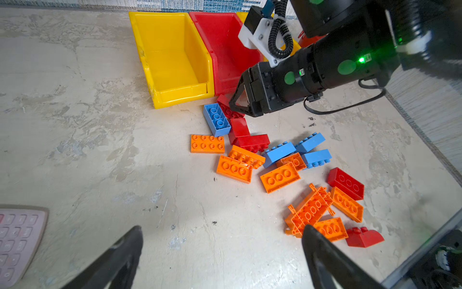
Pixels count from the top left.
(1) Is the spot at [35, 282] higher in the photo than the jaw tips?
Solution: no
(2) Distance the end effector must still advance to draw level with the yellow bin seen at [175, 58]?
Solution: ~14.5 inches
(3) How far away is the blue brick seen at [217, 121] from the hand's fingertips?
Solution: ~9.4 inches
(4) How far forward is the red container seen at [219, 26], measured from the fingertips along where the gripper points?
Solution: ~16.3 inches
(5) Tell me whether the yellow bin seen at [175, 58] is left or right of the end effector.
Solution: left
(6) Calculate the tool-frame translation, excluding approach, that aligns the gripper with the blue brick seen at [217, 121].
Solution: left 0.2 inches and down 1.0 inches
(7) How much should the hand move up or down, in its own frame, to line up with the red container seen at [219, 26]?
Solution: up 5.5 inches
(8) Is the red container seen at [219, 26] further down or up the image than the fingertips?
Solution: up
